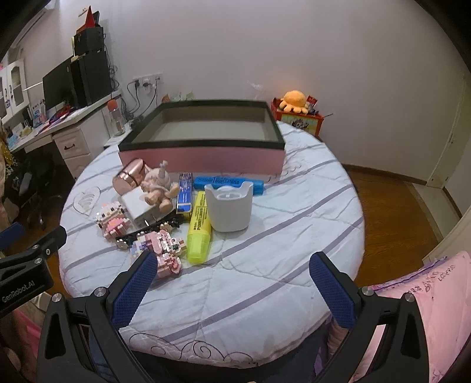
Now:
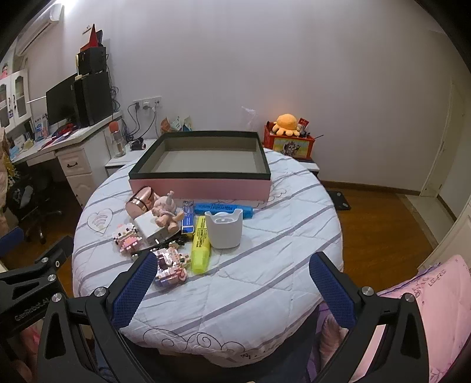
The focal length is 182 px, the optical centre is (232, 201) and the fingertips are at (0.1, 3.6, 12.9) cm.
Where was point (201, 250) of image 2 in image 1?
[199, 234]
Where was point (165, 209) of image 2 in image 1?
[157, 183]
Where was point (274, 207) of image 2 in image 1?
[288, 182]
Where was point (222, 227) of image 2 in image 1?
[227, 204]
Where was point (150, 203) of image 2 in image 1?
[141, 177]
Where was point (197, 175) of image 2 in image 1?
[197, 142]
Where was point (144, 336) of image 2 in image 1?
[130, 340]
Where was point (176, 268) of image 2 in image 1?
[168, 258]
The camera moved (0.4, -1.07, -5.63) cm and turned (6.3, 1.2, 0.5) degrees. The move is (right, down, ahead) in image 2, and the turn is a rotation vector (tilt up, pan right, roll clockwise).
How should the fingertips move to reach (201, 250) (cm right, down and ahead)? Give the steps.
Same point in image 1: (199, 234)
Lens distortion: small
With the camera's turn undone = (199, 234) rotated by (-6.3, -1.2, -0.5) degrees = (194, 256)
Disparity in x = 194 - 201 = -7 px, too small to triangulate
Depth ≈ 25.1 cm
Right of the camera ≈ -4.5 cm
Down from the camera ≈ 7.0 cm
Offset = (right, down, depth) - fingertips = (-4.5, 7.0, 25.1) - (0.1, 3.6, 12.9) = (-4.6, 3.4, 12.2) cm
Would the fingertips close on that exact spot? no
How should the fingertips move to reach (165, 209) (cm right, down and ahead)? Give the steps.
Same point in image 1: (157, 183)
Lens distortion: too large to triangulate
Depth ≈ 29.1 cm
Right of the camera ≈ -11.1 cm
Down from the camera ≈ 1.3 cm
Offset = (right, down, depth) - fingertips = (-11.1, 1.3, 29.1) - (0.1, 3.6, 12.9) = (-11.2, -2.3, 16.2) cm
Would the fingertips close on that exact spot? no
